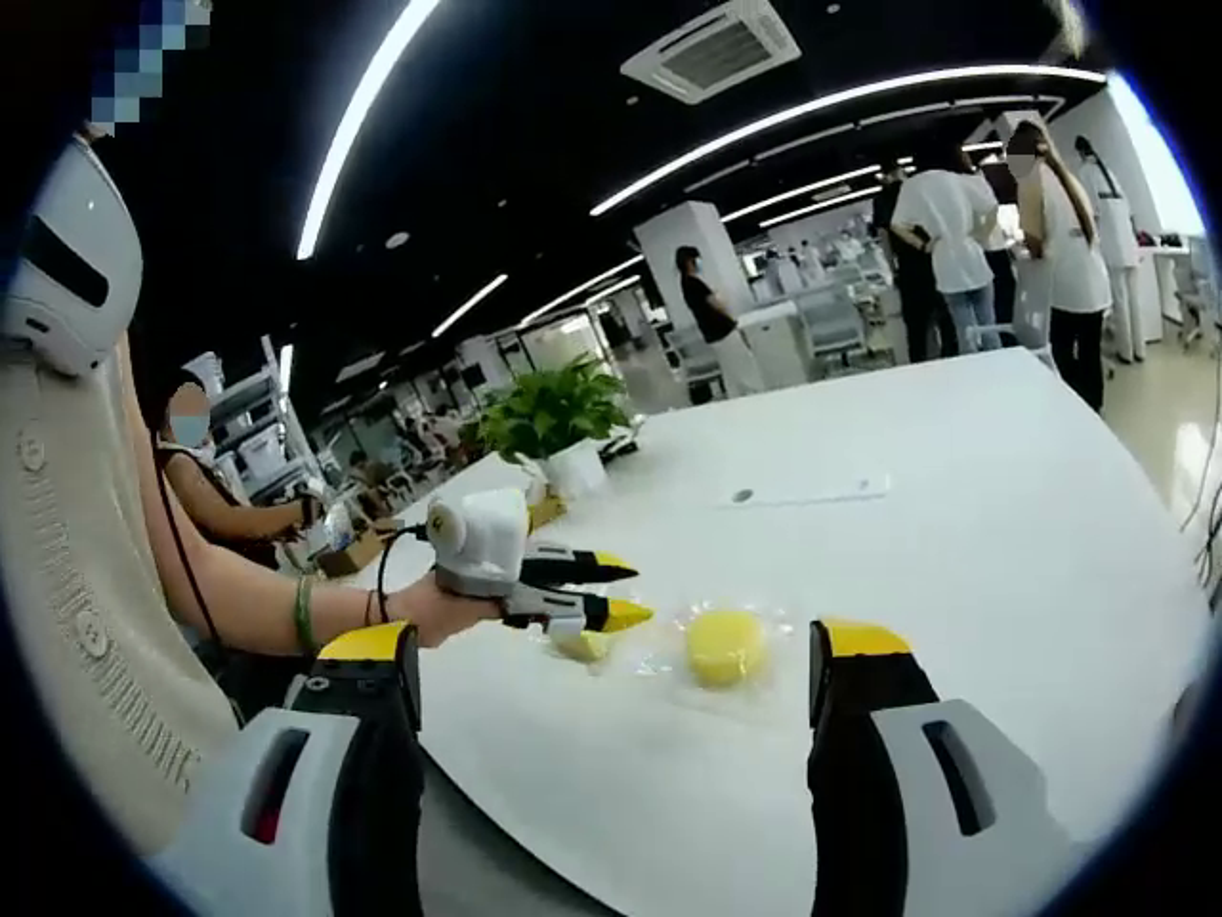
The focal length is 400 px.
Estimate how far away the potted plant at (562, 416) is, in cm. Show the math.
Physical size ≈ 26.6 cm
Endpoints: (535, 459), (594, 366)
Apparent size = √((594 - 535)² + (459 - 366)²) = 110 px
Depth = focal length · physical size / apparent size = 400 · 26.6 / 110 = 96.7 cm
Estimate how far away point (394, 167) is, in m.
1.936
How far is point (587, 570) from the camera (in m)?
0.355
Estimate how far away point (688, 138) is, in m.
2.959
